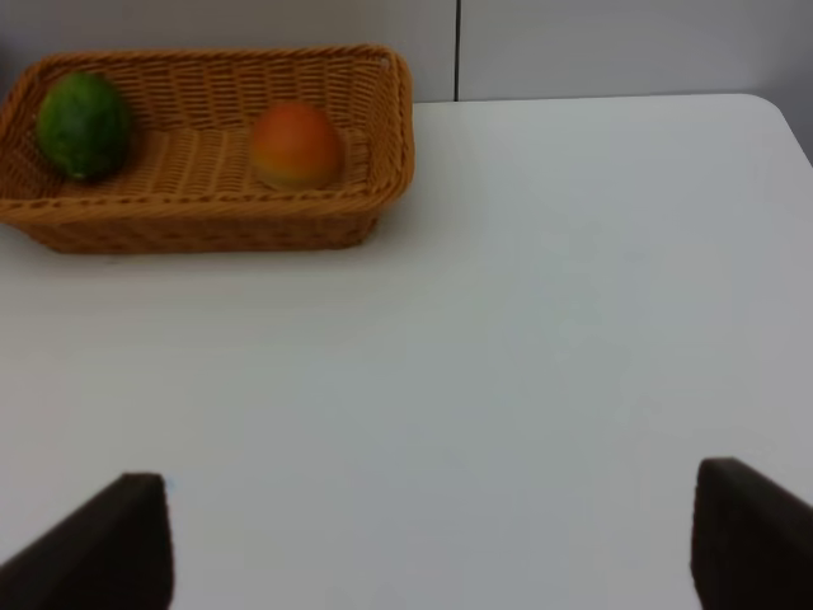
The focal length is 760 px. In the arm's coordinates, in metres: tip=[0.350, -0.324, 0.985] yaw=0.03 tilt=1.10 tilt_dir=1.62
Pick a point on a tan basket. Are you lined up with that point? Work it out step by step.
Tan basket: at (219, 196)
Going straight down, the gripper lands: below the image
Error right in the image: about -0.129 m
Error up in the image: about 0.320 m
Image right, in the arm's axes = (cos(yaw), sin(yaw)) = (cos(0.03), sin(0.03)) = (1.000, 0.030)
Image up, in the arm's axes = (-sin(yaw), cos(yaw)) = (-0.030, 1.000)
Move = error right * image right + error up * image up = -0.129 * (1.000, 0.030) + 0.320 * (-0.030, 1.000) = (-0.139, 0.316) m
New position = tip + move = (0.350, -0.324) + (-0.139, 0.316) = (0.211, -0.008) m
Distance to move = sqrt((-0.139)^2 + 0.316^2) = 0.345 m
Lined up (within 0.02 m)? 0.345 >= 0.02, so no
